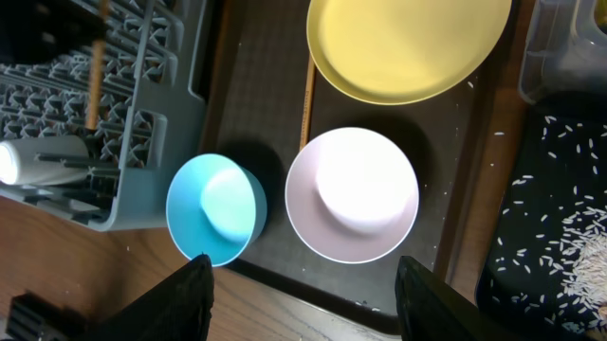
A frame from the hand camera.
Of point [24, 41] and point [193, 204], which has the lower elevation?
Point [193, 204]

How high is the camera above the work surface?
31 centimeters

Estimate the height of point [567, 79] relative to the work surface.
2 centimeters

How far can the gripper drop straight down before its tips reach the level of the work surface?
23 centimeters

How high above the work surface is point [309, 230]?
4 centimeters

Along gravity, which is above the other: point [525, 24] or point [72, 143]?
Point [72, 143]

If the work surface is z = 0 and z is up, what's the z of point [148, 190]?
6 centimeters

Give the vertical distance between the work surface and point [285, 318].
0 centimeters

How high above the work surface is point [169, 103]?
6 centimeters

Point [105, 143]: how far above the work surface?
2 centimeters

